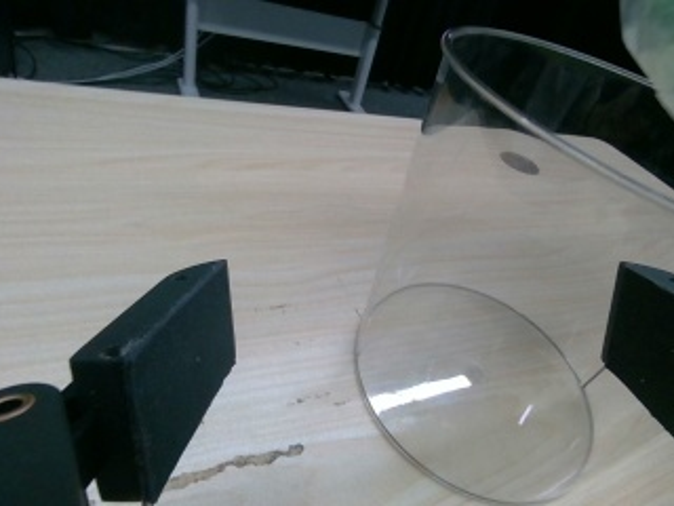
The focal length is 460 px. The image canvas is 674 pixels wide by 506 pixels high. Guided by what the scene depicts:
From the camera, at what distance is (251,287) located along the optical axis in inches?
10.37

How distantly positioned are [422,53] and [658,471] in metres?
2.56

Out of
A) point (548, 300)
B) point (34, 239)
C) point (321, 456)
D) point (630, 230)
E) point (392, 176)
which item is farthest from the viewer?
point (392, 176)

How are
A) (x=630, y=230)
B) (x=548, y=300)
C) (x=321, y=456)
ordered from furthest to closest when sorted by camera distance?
(x=321, y=456)
(x=548, y=300)
(x=630, y=230)

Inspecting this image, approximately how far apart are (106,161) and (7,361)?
161mm

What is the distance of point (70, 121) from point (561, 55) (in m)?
0.33

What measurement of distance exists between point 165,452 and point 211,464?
127 millimetres

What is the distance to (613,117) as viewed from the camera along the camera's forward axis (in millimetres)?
206

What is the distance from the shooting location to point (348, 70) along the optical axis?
2.44m

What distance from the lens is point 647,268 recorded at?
10.0 cm

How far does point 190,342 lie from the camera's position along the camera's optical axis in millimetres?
81

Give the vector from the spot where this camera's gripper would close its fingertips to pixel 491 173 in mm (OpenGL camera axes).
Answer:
(22, 29, -10)

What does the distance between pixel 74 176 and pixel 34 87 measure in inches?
4.89

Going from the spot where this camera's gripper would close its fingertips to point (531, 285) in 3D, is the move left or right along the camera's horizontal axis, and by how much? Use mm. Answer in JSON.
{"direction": "right", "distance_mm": 36}

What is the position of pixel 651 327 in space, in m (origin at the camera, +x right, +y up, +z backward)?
(0.059, -0.014, -0.080)

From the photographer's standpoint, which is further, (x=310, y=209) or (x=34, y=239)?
(x=310, y=209)

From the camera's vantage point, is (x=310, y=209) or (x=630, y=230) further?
(x=310, y=209)

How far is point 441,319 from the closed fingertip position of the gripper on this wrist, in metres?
0.05

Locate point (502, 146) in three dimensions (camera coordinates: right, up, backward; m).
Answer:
(0.044, 0.028, -0.117)

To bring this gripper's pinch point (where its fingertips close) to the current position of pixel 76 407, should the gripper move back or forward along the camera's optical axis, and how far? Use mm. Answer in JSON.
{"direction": "back", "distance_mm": 46}

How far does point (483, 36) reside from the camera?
0.18 metres

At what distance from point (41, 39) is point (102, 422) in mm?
2351

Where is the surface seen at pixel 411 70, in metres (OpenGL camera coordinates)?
(0.421, 1.018, -2.521)

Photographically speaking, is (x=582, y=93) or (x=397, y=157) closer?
(x=582, y=93)

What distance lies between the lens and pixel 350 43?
6.532ft

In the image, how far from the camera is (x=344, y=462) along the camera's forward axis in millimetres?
198

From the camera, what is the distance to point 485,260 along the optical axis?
13.3 cm
